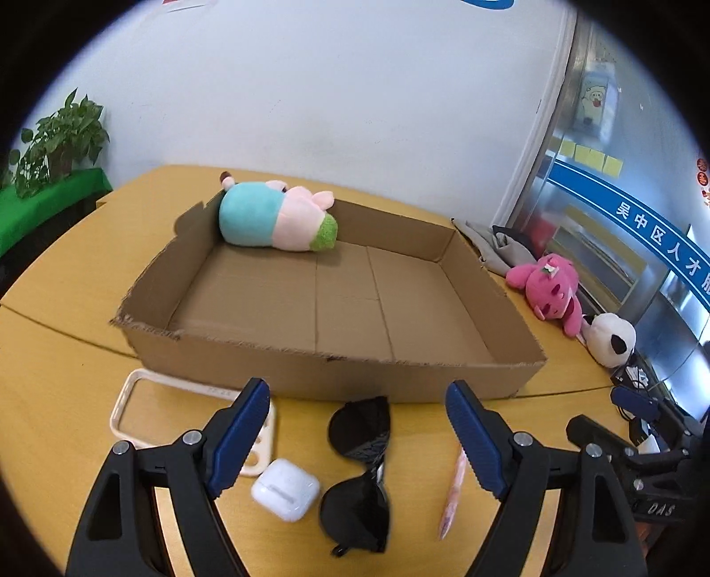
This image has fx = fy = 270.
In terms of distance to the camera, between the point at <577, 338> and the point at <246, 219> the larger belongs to the point at <577, 338>.
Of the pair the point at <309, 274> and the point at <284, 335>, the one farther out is the point at <309, 274>.
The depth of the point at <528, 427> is 10.4 inches.
